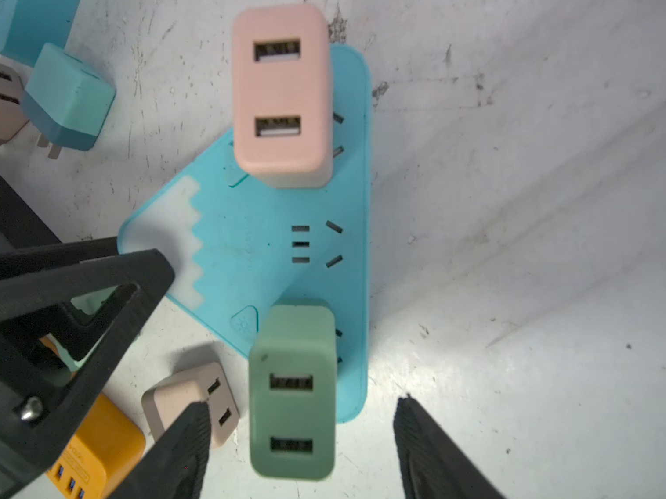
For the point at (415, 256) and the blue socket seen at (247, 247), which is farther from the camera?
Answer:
the point at (415, 256)
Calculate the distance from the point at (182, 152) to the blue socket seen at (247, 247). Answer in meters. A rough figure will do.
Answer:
roughly 0.09 m
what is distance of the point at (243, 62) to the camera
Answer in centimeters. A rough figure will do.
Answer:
roughly 8 cm
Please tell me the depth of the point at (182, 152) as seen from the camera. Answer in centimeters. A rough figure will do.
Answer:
roughly 17 cm
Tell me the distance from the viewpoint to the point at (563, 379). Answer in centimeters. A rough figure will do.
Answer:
roughly 14 cm
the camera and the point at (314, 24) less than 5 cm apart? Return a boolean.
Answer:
false
